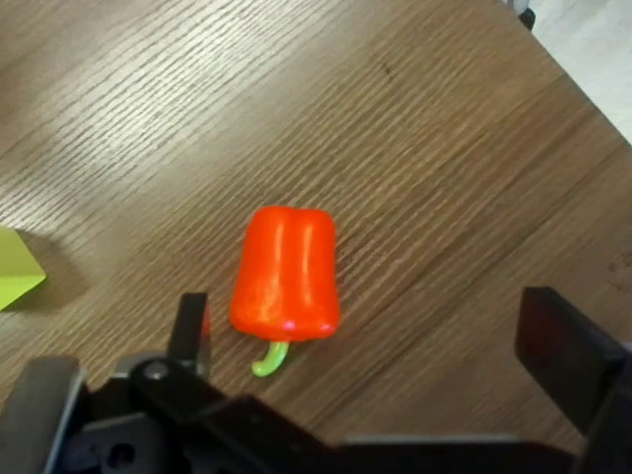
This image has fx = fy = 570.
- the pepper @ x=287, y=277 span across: 1.8 inches.
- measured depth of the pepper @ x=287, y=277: 9.6 inches.
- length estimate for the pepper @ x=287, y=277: 2.6 inches.
